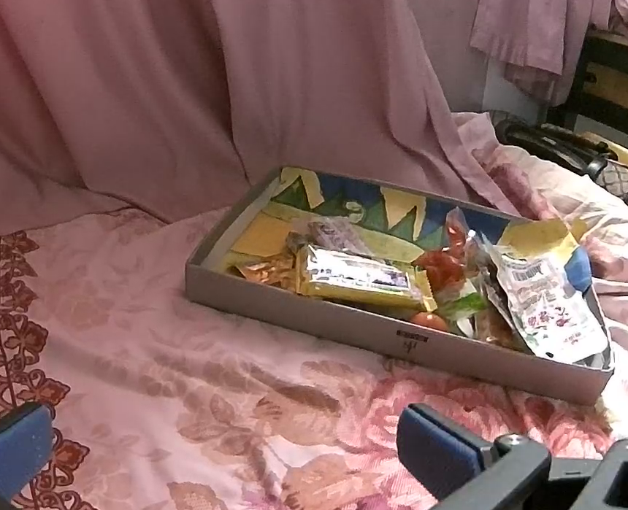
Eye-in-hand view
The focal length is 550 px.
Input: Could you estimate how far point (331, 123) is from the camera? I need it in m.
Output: 0.723
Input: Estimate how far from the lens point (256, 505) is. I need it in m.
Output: 0.274
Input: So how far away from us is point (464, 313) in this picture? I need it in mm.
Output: 432
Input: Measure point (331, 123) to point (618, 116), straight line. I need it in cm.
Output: 62.5
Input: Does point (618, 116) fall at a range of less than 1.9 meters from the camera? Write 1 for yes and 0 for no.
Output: 1
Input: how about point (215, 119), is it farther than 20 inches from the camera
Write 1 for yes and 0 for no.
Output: 1
